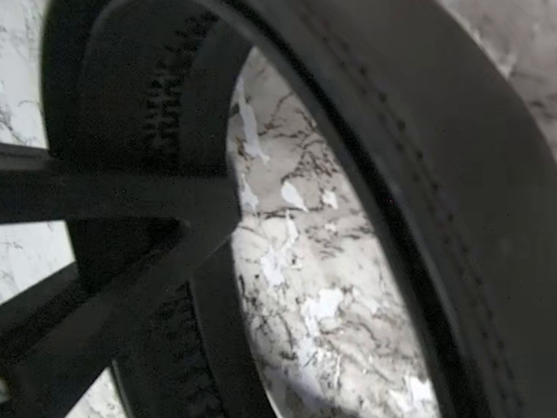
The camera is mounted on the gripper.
- The surface at (431, 413) vs the surface at (217, 285): is the first one nearer the camera?
A) No
B) Yes
- B) Yes
- Determine whether the surface at (16, 32) or the surface at (61, 22) is closer to the camera.
A) the surface at (61, 22)
B) the surface at (16, 32)
- A) the surface at (61, 22)
- The surface at (276, 88) is how far from the camera?
A) 189 millimeters
B) 130 millimeters
- B) 130 millimeters
- What distance is the surface at (129, 138) from the camera at?
A) 140 millimeters
B) 402 millimeters
C) 83 millimeters
D) 237 millimeters
- A) 140 millimeters
- Depth to the surface at (42, 74), please.
A) 128 millimeters
B) 82 millimeters
C) 200 millimeters
D) 52 millimeters
- A) 128 millimeters
- how far between the surface at (431, 413) and the surface at (276, 88)
A) 156 millimeters
B) 83 millimeters
- B) 83 millimeters
- Between the surface at (42, 74) and the surface at (129, 138), how far is it?
A) 21 millimeters
B) 42 millimeters
- A) 21 millimeters
